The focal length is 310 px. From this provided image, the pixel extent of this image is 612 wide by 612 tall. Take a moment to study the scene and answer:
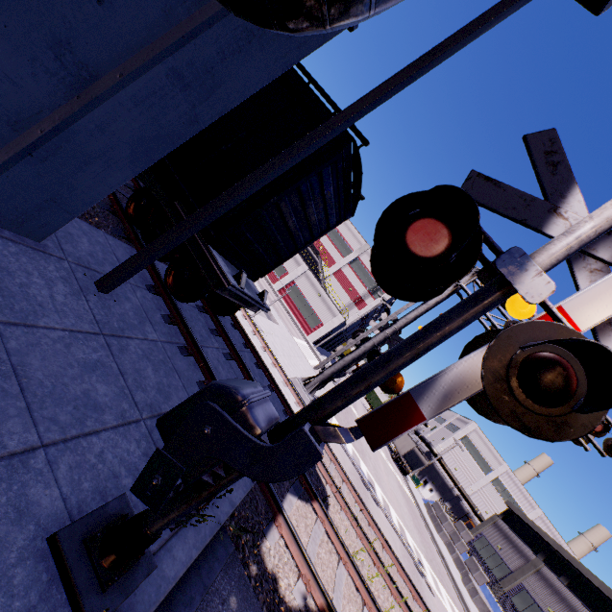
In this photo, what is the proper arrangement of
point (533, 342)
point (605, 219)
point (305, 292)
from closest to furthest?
1. point (533, 342)
2. point (605, 219)
3. point (305, 292)

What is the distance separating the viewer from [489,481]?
174 ft

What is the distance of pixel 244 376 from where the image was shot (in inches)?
307

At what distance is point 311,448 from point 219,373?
5.09 m

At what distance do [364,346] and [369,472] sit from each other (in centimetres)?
1005

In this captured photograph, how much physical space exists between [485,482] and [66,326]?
6691cm

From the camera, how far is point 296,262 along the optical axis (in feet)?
130

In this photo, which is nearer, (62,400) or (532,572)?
(62,400)

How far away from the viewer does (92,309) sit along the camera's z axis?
4.15 meters

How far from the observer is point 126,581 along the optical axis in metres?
2.37

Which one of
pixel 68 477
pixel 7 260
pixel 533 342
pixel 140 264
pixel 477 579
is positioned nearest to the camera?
pixel 533 342

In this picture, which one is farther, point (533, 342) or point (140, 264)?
point (140, 264)

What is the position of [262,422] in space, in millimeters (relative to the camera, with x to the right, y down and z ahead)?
(-315, 846, 2237)

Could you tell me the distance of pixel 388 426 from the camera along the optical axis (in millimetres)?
2271

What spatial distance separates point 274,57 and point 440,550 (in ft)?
108

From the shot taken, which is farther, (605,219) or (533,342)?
(605,219)

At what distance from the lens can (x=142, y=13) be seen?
288 cm

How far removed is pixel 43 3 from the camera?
2.48 metres

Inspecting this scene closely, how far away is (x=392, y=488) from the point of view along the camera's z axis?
23.5 m

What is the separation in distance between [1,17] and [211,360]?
218 inches

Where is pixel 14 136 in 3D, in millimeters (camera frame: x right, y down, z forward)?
(-2945, -1711, 3106)

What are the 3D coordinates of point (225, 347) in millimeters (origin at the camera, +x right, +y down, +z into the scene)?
(-2115, 1079, 8042)

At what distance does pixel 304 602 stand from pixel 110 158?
21.4 ft
